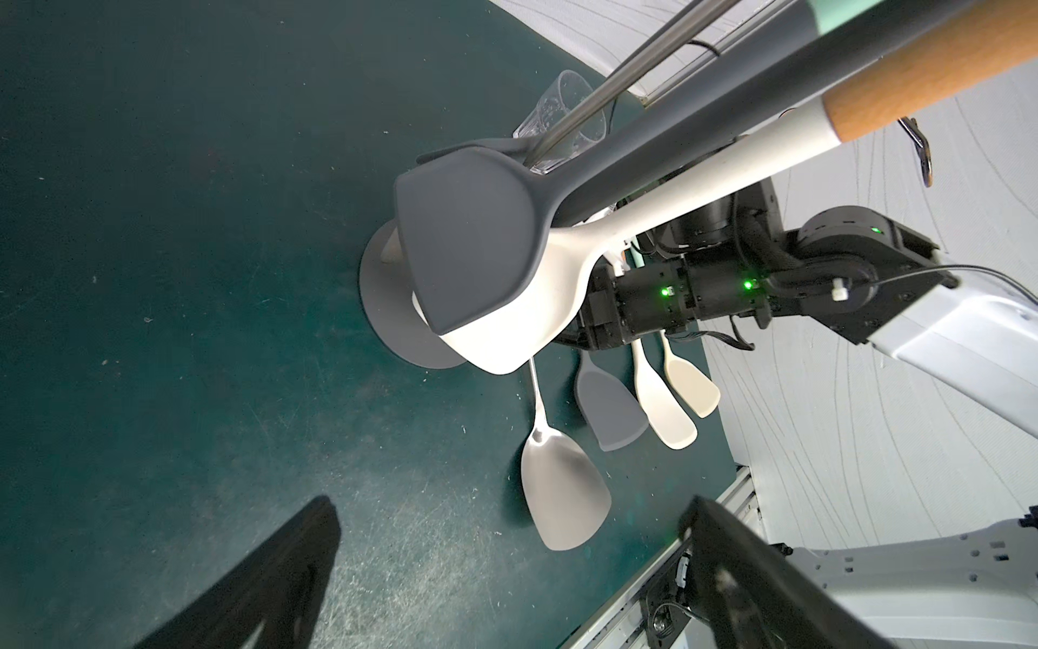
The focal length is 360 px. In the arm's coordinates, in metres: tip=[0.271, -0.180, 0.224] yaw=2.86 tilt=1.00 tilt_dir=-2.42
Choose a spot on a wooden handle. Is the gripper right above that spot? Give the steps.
Wooden handle: pixel (913, 79)
Spot straight below the gripper: (315, 471)
Error right in the picture ~ 0.066 m
Error up in the picture ~ 0.107 m
Picture right, in the arm's axes = (cos(yaw), sin(yaw)) = (cos(2.86), sin(2.86)) = (-0.961, 0.278)
Picture up, in the arm's axes = (-sin(yaw), cos(yaw)) = (-0.278, -0.961)
Move = error right * picture right + error up * picture up = 0.066 * (-0.961, 0.278) + 0.107 * (-0.278, -0.961) = (-0.093, -0.084) m
Goal = tip + move = (0.271, -0.180) + (-0.093, -0.084) = (0.178, -0.264) m
Length of the move = sqrt((-0.093)**2 + (-0.084)**2) = 0.125 m
Lined up (within 0.02 m)? 0.125 >= 0.02, so no
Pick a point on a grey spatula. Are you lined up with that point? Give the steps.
Grey spatula: pixel (614, 415)
Spot straight below the gripper: (315, 471)
Error right in the picture ~ 0.300 m
Error up in the picture ~ 0.046 m
Picture right, in the arm's axes = (cos(yaw), sin(yaw)) = (cos(2.86), sin(2.86)) = (-0.961, 0.278)
Picture up, in the arm's axes = (-sin(yaw), cos(yaw)) = (-0.278, -0.961)
Move = error right * picture right + error up * picture up = 0.300 * (-0.961, 0.278) + 0.046 * (-0.278, -0.961) = (-0.301, 0.039) m
Goal = tip + move = (0.271, -0.180) + (-0.301, 0.039) = (-0.030, -0.141) m
Length of the move = sqrt((-0.301)**2 + 0.039**2) = 0.304 m
Lined up (within 0.02 m)? 0.304 >= 0.02, so no
